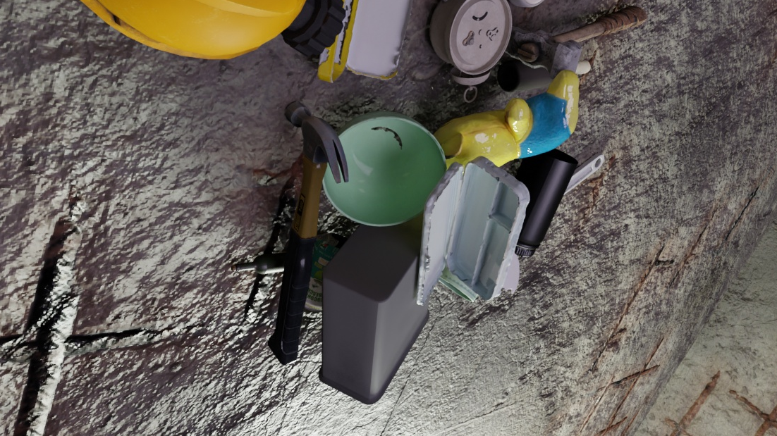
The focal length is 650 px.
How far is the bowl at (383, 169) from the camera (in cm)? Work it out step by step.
Edge pixels: (326, 171), (446, 170)
True size across the view ≈ 14.8 cm
Size in the image = √((446 - 326)² + (171 - 170)²) = 120 px
Depth = focal length × true size / size in the image = 650 × 14.8 / 120 = 80.2 cm
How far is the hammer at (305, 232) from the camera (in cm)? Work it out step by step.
Edge pixels: (300, 102), (282, 364)
True size across the view ≈ 31.2 cm
Size in the image = √((300 - 282)² + (364 - 102)²) = 263 px
Depth = focal length × true size / size in the image = 650 × 31.2 / 263 = 77.1 cm
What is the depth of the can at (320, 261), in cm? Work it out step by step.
Edge pixels: (332, 233), (306, 310)
True size across the view ≈ 11.0 cm
Size in the image = √((332 - 306)² + (310 - 233)²) = 81 px
Depth = focal length × true size / size in the image = 650 × 11.0 / 81 = 88.3 cm
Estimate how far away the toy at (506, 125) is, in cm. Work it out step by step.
Edge pixels: (444, 156), (579, 97)
True size across the view ≈ 19.5 cm
Size in the image = √((579 - 444)² + (156 - 97)²) = 147 px
Depth = focal length × true size / size in the image = 650 × 19.5 / 147 = 86.2 cm
